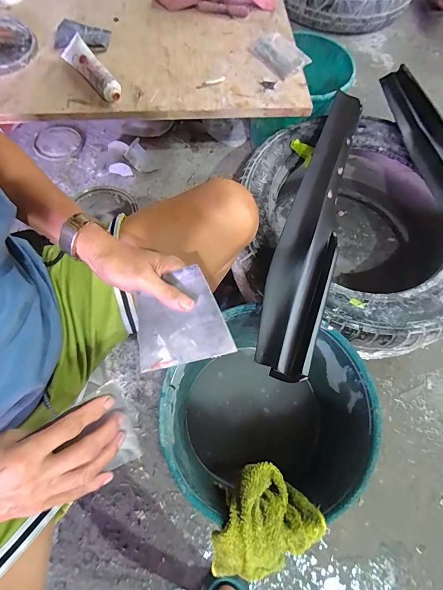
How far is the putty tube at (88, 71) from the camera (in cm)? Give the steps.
Edge pixels: (69, 42), (117, 101)
Real span: about 14.0 cm
Apparent span = sqrt((117 - 69)^2 + (101 - 42)^2) = 76 px
Focal length: about 310 px
Distance = focal length * real span / apparent span = 310 * 14.0 / 76 = 57.1 cm
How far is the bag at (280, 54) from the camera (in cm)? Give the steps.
Edge pixels: (260, 35), (298, 70)
Real span: about 10.6 cm
Apparent span = sqrt((298 - 260)^2 + (70 - 35)^2) = 52 px
Distance = focal length * real span / apparent span = 310 * 10.6 / 52 = 63.2 cm
